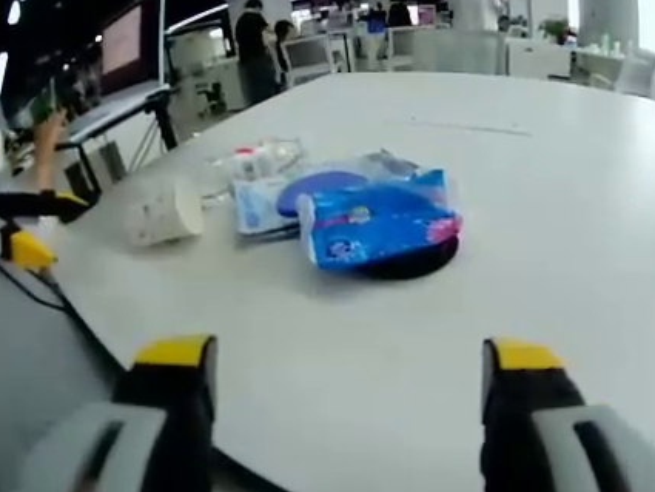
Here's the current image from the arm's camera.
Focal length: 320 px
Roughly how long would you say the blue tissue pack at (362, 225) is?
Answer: 13.5 cm.
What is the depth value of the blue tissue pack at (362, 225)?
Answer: 27.3 cm.
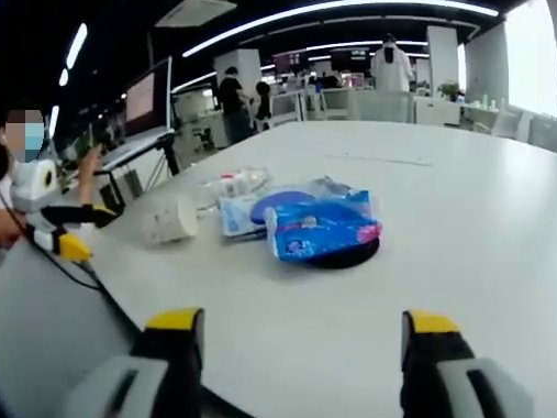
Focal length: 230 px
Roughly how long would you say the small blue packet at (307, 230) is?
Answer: 13.3 cm.
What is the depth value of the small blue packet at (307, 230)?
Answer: 27.2 cm.
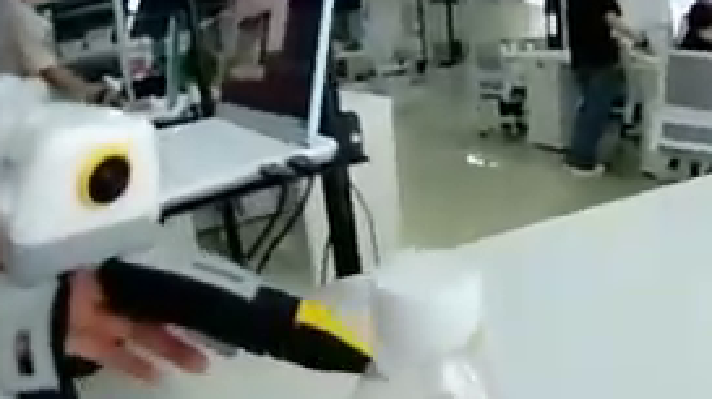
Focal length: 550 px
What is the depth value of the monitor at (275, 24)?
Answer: 52.8 cm.
